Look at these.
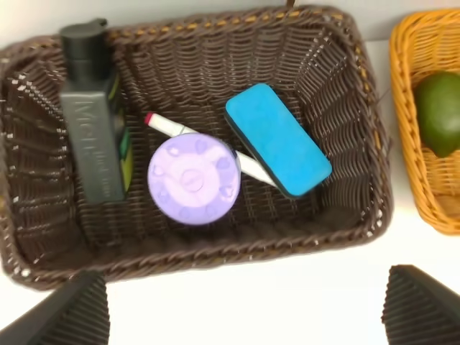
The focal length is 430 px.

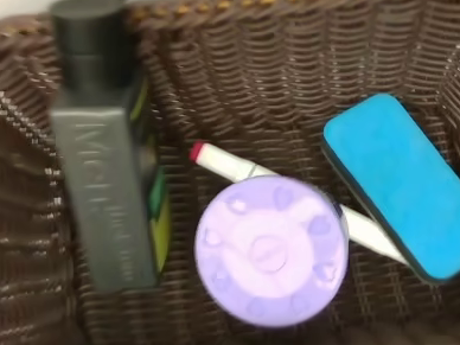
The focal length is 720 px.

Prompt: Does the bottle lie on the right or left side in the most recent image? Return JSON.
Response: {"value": "left"}

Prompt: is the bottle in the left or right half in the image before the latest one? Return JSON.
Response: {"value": "left"}

